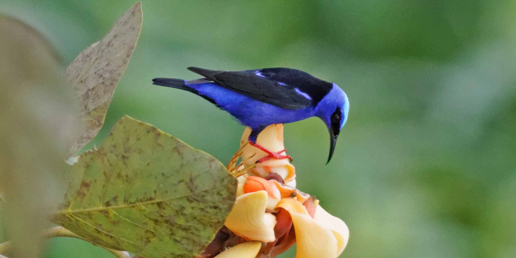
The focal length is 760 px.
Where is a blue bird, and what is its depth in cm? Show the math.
Position in the image: (270, 98)
Endpoints: (152, 79), (347, 112)
Size in the image = sqrt((347 - 152)**2 + (112 - 79)**2) = 198 px
Physical size ~ 9.3 cm
Depth = focal length * physical size / size in the image = 760 * 9.3 / 198 = 35.7 cm
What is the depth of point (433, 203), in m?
0.464
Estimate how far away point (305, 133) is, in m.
0.471
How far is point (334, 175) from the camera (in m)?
0.456
